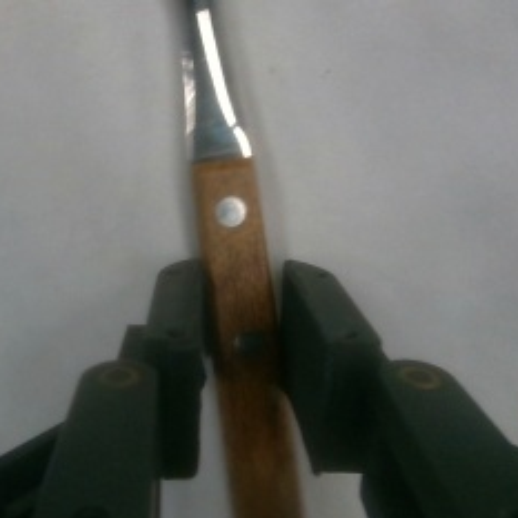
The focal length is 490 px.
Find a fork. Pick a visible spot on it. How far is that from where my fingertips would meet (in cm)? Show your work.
Where the fingertips would meet: pixel (237, 294), depth ≈ 11.2 cm
Fork: pixel (236, 256), depth ≈ 8.7 cm
Ahead = object depth - fingertip depth = 8.7 - 11.2 = -2.5 cm
Right of the fingertips ≈ -0.2 cm
Down from the fingertips ≈ -0.8 cm
Straight-line distance = sqrt(ahead^2 + right^2 + down^2) = sqrt((-2.5)^2 + (-0.2)^2 + (-0.8)^2) = 2.6 cm
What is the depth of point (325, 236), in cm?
11.0
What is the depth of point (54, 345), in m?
0.110
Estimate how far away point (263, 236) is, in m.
0.088
